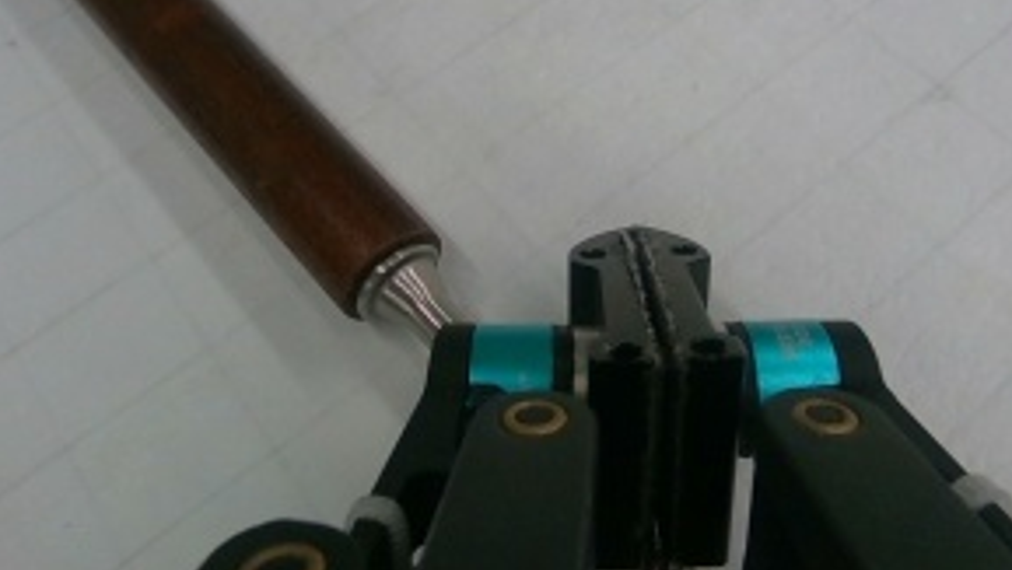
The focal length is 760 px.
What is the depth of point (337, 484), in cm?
10.5
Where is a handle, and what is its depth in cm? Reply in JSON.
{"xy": [334, 208], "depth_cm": 11.1}
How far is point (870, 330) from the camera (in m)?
0.108
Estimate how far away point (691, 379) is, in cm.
7.4
